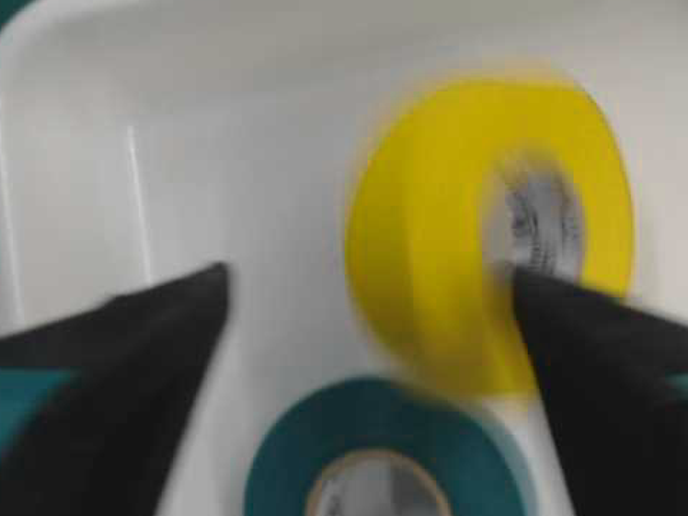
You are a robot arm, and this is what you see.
[request] How much farther away does pixel [238, 89] sit than pixel [368, 449]? Tell me briefly.
[reply] By about 3.3 centimeters.
[request] In terms of distance to the camera, which is greater: the green tape at [379, 480] or the yellow tape at [459, 237]? Tell me briefly.
[reply] The green tape is farther.
[request] Pixel [611, 153] vs pixel [39, 348]: how much deeper into the scene is the first? Tell me briefly.
[reply] About 7.2 centimeters.
[request] In this picture, how far from the camera is pixel [165, 70]? Tell me briefly.
[reply] I'd estimate 24.3 centimeters.
[request] depth of pixel [398, 425]
Tell me briefly.
[reply] That's 21.5 centimeters.
[request] depth of pixel [22, 195]
Tell me briefly.
[reply] 23.0 centimeters or so.
[request] dist the green tape at [379, 480] to the yellow tape at [459, 237]? Tell me briefly.
[reply] About 8.2 centimeters, straight-line.
